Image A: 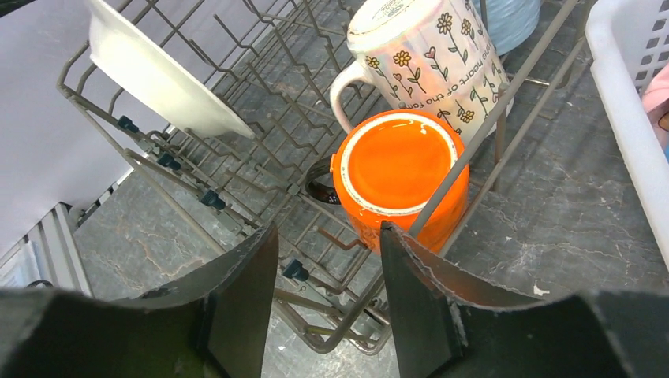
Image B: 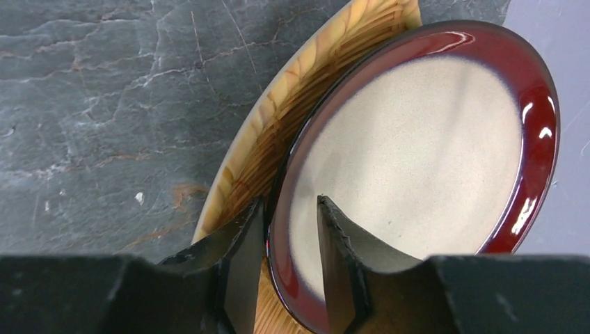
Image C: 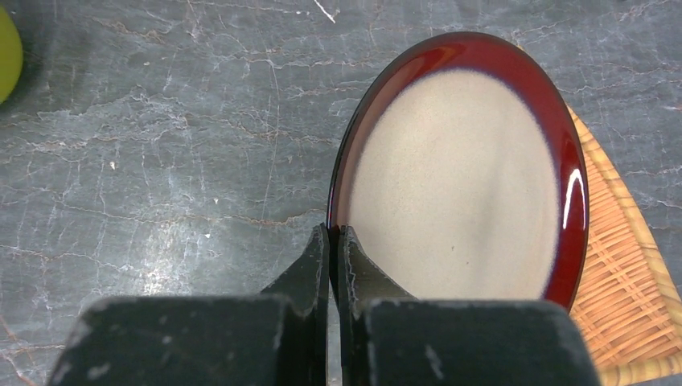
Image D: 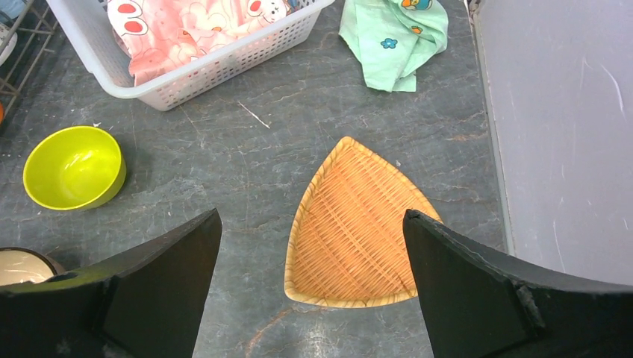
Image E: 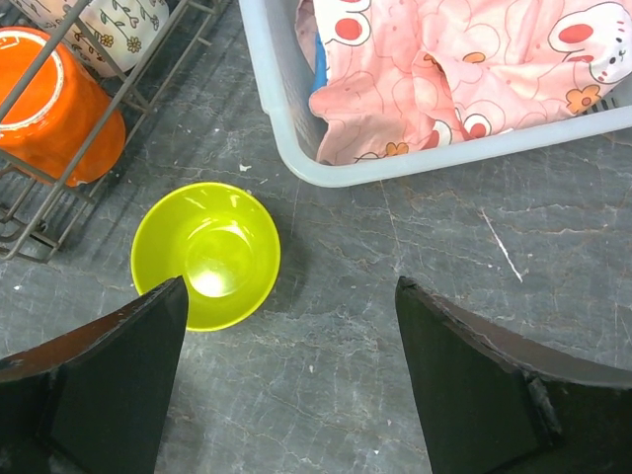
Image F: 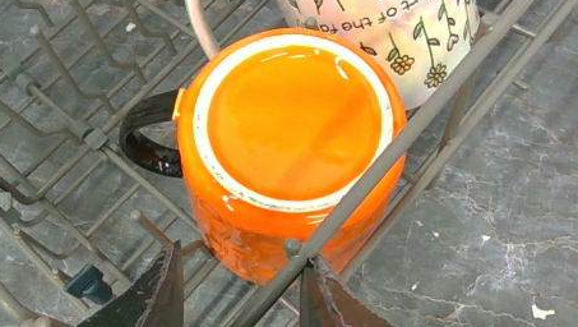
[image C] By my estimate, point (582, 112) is 273 millimeters from the camera.
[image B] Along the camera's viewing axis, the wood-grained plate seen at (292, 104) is 132 millimeters out.
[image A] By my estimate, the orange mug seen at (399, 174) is 206 millimeters from the camera.
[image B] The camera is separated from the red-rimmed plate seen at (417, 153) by 182 millimeters.
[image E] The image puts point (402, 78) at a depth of 361 millimeters.
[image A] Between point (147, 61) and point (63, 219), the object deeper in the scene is point (63, 219).
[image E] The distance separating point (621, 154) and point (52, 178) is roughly 458 millimeters.
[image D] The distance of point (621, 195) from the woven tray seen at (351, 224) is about 293 millimeters.
